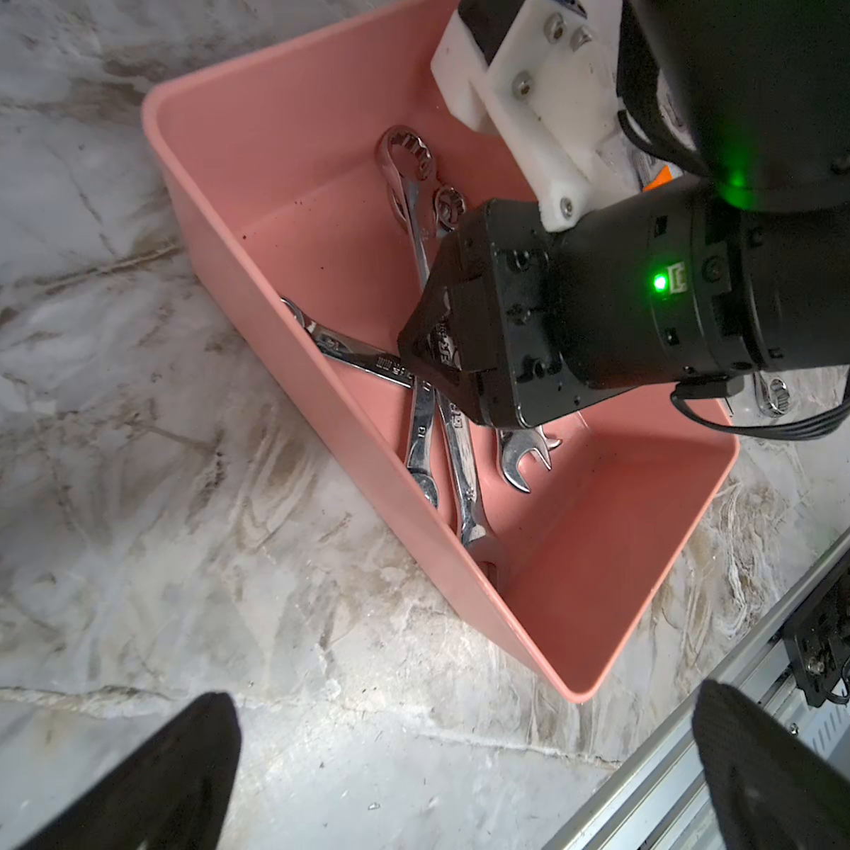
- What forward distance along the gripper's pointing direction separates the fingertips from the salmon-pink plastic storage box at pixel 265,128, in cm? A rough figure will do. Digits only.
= 13
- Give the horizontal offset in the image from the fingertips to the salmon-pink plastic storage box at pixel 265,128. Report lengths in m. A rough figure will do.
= left by 0.07
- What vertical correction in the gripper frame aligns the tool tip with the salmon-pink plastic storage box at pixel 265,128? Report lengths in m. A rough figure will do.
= up by 0.10
